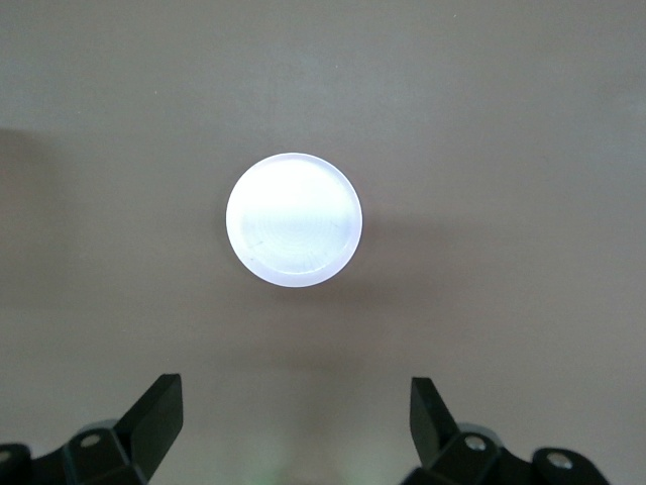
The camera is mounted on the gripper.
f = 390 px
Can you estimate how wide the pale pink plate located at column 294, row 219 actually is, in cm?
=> 18.6 centimetres.
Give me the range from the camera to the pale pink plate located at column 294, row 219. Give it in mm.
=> 547 millimetres.
